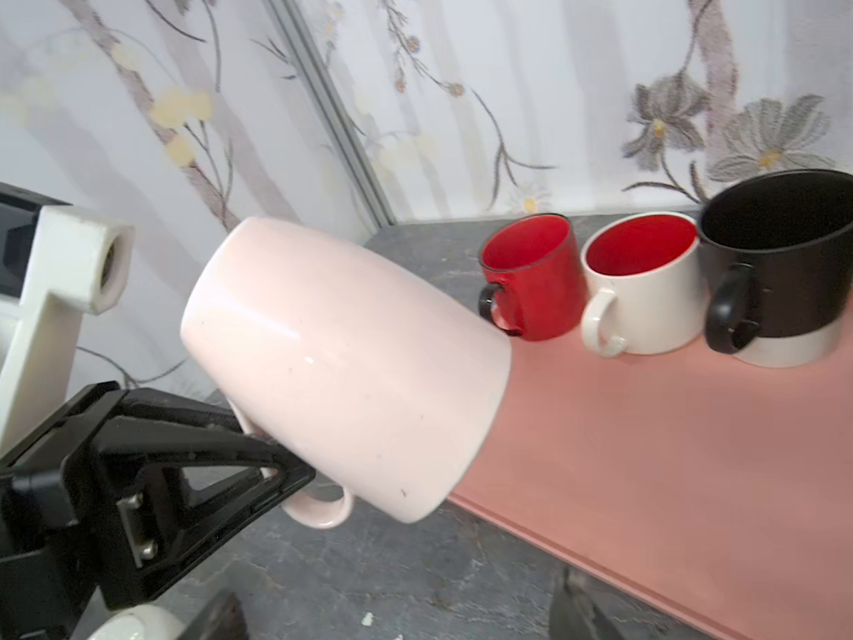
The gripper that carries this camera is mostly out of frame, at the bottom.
Which way is the pink tray at (x=820, y=516), left or right of the gripper jaws? Right.
Depth of the black mug at (x=783, y=225) from the viewer? 32.4 cm.
Side of the black mug at (x=783, y=225) with respect to the end effector: left or right? Right.
Project the fingertip-to-pink tray at (x=820, y=516) vector onto the approach axis: how long is it? 12.9 cm.
How far should I advance the hand so its fingertips are level with the white mug at (x=356, y=367)? 6.6 cm.
left/right + up/down from the tool axis to the white mug at (x=356, y=367) Left by 1.0 cm and up by 1.8 cm.
